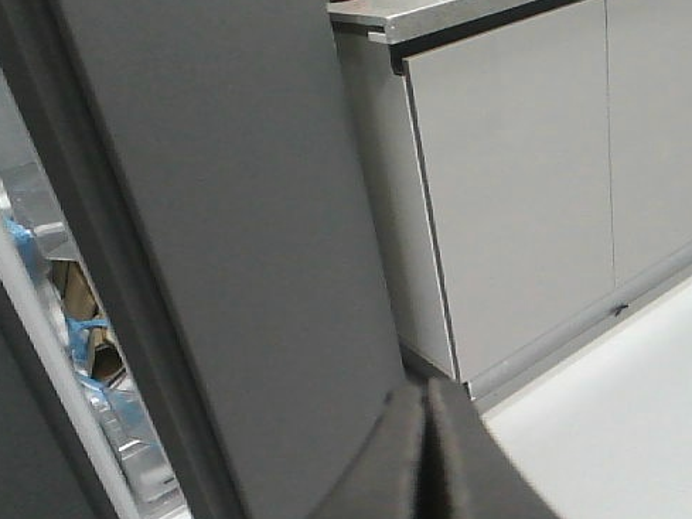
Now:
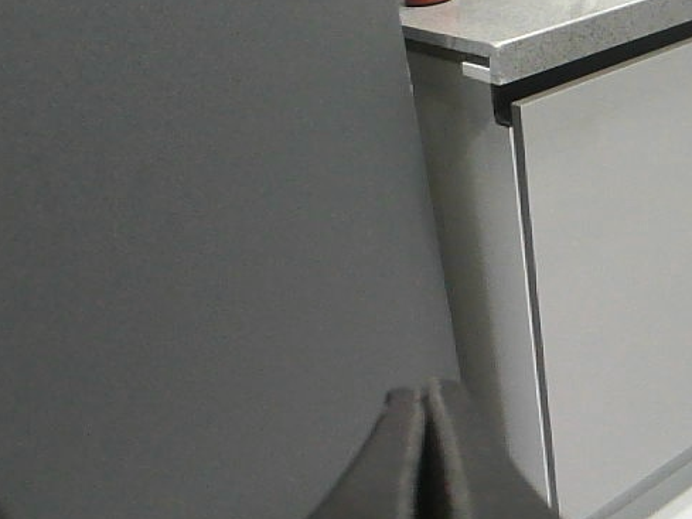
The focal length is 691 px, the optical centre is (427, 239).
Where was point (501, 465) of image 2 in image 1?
on the gripper
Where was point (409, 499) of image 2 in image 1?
on the gripper
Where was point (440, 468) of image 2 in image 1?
on the gripper
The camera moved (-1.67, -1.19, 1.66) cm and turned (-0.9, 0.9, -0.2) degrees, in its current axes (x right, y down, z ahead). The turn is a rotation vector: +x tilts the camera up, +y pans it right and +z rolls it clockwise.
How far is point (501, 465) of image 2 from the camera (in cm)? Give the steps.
Match in image 1: it moves with the camera, so can't triangulate
Depth ~ 8.6 cm
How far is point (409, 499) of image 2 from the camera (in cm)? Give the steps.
Match in image 1: it moves with the camera, so can't triangulate
Depth ~ 8.0 cm
